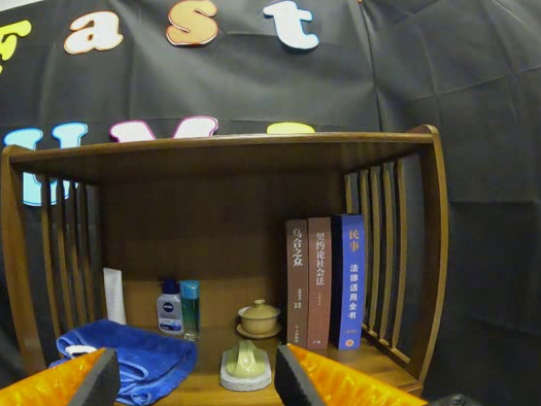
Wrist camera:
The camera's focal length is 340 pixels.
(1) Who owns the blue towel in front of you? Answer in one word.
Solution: Unknown
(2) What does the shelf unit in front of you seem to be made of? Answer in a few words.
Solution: Brown wood
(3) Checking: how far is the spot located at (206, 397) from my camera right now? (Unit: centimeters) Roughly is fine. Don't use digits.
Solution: Thirty-nine centimetres.
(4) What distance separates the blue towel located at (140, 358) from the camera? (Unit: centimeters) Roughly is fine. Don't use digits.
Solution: Forty centimetres.
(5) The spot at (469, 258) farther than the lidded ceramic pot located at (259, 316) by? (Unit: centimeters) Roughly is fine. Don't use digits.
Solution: Twenty-eight centimetres.
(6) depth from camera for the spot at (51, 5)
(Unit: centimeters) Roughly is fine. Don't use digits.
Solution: One hundred three centimetres.
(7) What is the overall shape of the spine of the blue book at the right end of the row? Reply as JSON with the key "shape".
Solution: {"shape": "rectangular"}
